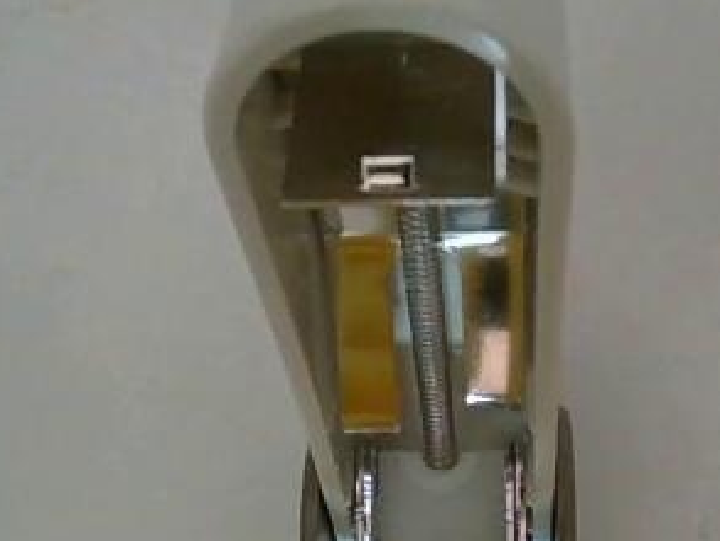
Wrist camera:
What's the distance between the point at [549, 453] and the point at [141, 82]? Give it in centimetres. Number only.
7.6

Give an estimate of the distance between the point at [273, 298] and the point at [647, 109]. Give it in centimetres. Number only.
7.0

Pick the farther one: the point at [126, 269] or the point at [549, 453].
point at [126, 269]

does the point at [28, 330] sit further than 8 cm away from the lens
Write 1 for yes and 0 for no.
1

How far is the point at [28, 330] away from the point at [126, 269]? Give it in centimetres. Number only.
1.5

